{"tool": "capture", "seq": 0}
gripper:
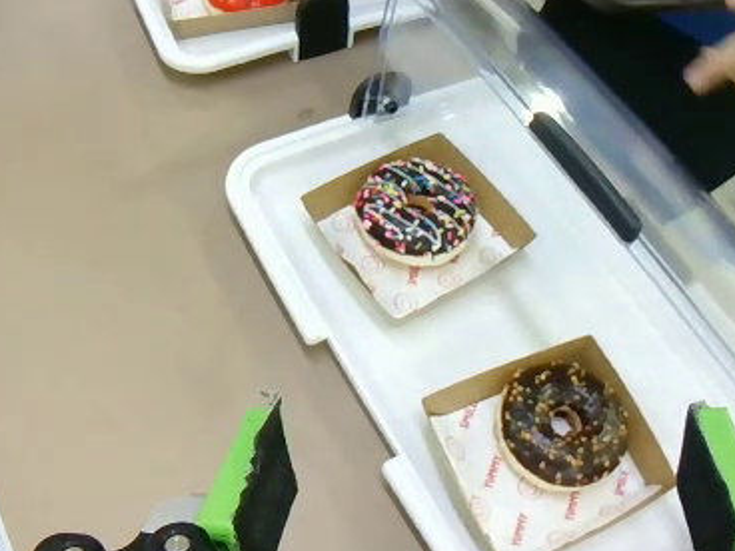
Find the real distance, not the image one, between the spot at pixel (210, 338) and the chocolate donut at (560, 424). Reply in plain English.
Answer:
The actual distance between the spot at pixel (210, 338) and the chocolate donut at (560, 424) is close to 257 millimeters.
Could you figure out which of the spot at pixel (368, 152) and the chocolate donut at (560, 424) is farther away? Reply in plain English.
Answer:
Given the spot at pixel (368, 152) and the chocolate donut at (560, 424), the farther one from the lens is the spot at pixel (368, 152).
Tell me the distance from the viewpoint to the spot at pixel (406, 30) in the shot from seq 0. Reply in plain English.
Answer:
Along the camera's viewing axis, the spot at pixel (406, 30) in the shot from seq 0 is 528 millimeters out.
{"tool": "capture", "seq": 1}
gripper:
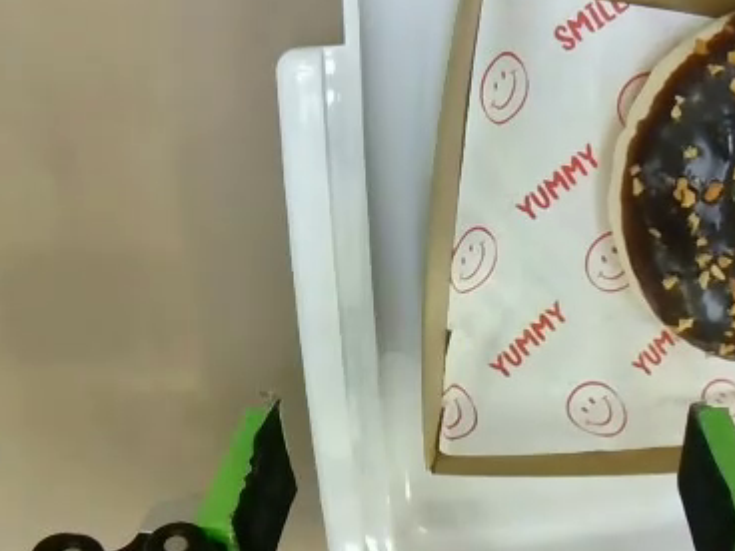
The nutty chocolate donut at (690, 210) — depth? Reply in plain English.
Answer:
The nutty chocolate donut at (690, 210) sits 153 millimeters from the camera.
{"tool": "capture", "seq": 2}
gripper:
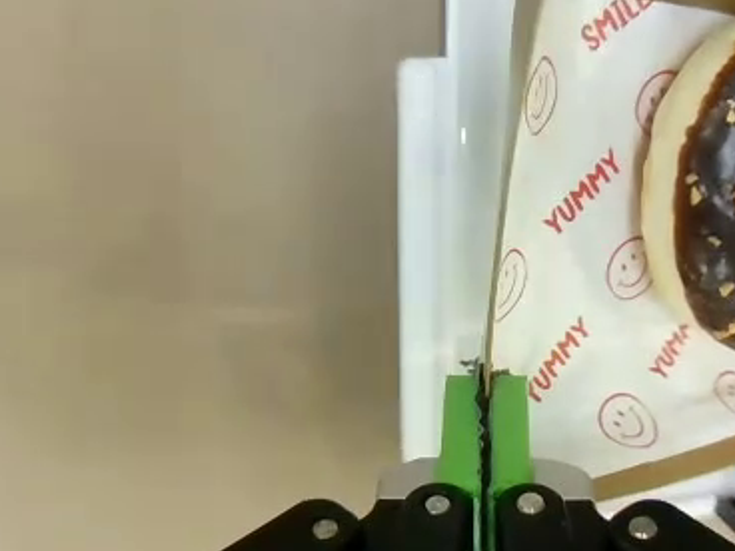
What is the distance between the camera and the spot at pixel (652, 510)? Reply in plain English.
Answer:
The scene depth at the spot at pixel (652, 510) is 97 millimeters.
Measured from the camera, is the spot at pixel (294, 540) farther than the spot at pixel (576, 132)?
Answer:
no
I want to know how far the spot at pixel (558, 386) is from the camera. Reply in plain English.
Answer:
The distance between the lens and the spot at pixel (558, 386) is 171 millimeters.
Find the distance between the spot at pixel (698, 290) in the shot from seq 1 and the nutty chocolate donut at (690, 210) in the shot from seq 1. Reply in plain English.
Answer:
As the crow flies, the spot at pixel (698, 290) in the shot from seq 1 to the nutty chocolate donut at (690, 210) in the shot from seq 1 is 21 millimeters.
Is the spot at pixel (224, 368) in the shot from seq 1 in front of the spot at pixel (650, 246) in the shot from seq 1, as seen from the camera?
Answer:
no
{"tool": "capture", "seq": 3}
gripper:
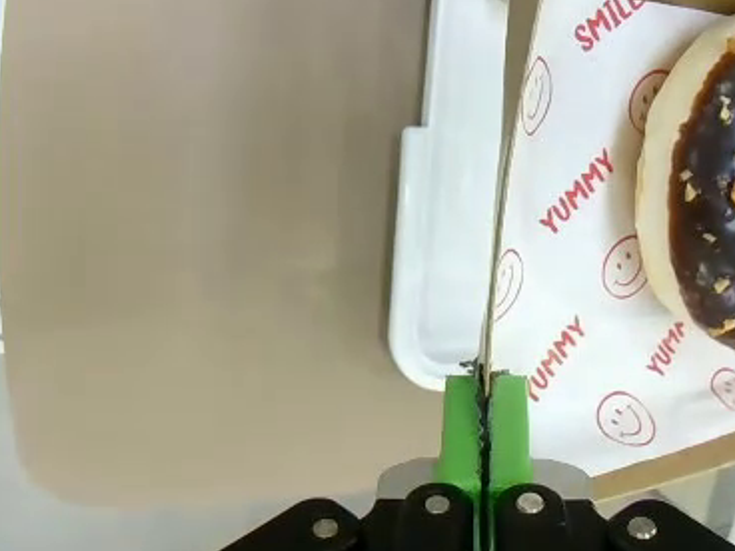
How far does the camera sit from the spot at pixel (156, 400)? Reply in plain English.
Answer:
The camera sees the spot at pixel (156, 400) at a depth of 466 millimeters.
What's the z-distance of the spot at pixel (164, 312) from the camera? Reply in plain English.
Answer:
The distance from the camera to the spot at pixel (164, 312) is 454 millimeters.
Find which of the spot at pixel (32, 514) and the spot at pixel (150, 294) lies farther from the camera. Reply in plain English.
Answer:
Between the spot at pixel (150, 294) and the spot at pixel (32, 514), the one that lies farther from the camera is the spot at pixel (32, 514).
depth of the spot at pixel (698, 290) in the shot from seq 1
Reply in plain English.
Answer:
From the lens, the spot at pixel (698, 290) in the shot from seq 1 is about 160 millimeters away.
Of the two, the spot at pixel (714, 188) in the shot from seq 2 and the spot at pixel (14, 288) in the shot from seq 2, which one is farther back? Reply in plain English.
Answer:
Given the spot at pixel (714, 188) in the shot from seq 2 and the spot at pixel (14, 288) in the shot from seq 2, the farther one from the lens is the spot at pixel (14, 288) in the shot from seq 2.
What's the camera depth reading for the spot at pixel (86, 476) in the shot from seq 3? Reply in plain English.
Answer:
The camera is separated from the spot at pixel (86, 476) in the shot from seq 3 by 465 millimeters.
